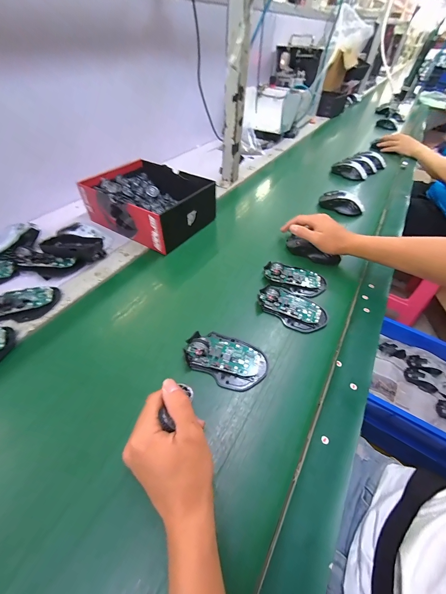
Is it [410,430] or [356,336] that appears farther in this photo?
[410,430]

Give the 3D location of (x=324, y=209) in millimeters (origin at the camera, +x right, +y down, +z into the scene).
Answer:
(275, -236, 681)

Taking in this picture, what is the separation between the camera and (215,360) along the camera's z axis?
347 mm

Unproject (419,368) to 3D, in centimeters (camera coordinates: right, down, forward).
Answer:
(73.6, 26.9, 94.1)

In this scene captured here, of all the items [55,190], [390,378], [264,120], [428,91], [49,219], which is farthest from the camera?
[428,91]

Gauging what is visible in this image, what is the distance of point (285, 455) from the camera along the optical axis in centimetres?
30.7

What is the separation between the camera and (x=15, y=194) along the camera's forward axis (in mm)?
737

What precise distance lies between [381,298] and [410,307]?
3.197ft

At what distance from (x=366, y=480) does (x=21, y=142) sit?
1085mm

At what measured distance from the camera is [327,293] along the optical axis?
50.6cm

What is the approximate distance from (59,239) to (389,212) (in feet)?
2.718

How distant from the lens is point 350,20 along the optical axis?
1425 mm

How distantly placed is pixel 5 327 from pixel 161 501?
0.346 metres

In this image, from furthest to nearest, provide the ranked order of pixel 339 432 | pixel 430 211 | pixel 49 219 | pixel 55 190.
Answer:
pixel 430 211 > pixel 55 190 > pixel 49 219 > pixel 339 432

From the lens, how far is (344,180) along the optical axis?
82.7 cm

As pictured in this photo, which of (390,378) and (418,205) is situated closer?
(390,378)

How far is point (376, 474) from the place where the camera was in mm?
399

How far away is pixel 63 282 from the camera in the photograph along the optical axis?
0.446m

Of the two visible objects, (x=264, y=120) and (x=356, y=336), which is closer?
(x=356, y=336)

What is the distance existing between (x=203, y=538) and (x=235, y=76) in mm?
786

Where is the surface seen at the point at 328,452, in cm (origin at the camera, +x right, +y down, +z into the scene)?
(12.2, 18.0, 29.0)

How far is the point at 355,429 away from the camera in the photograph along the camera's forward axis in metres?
0.310

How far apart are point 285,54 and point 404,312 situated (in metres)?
1.316
